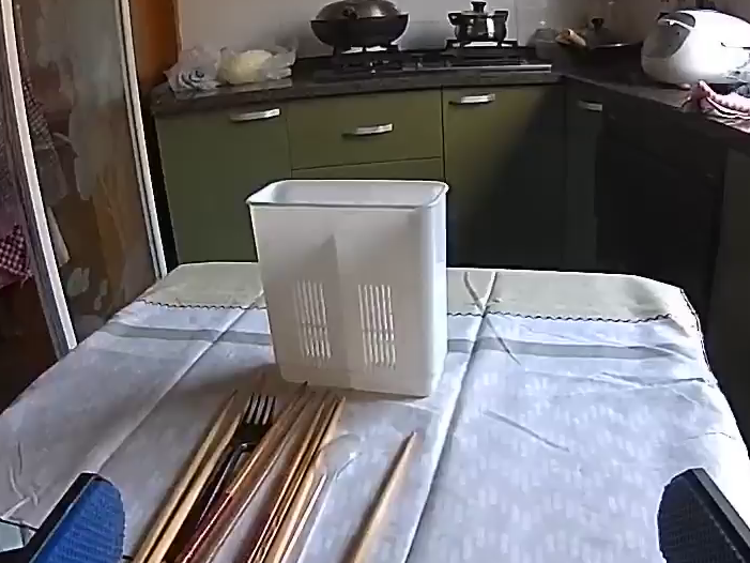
Is the breadth of the white plastic utensil caddy at <349, 255> smaller than 310 mm? (yes/no)
Answer: yes
Report the depth value at the white plastic utensil caddy at <349, 255>.
Answer: around 476 mm
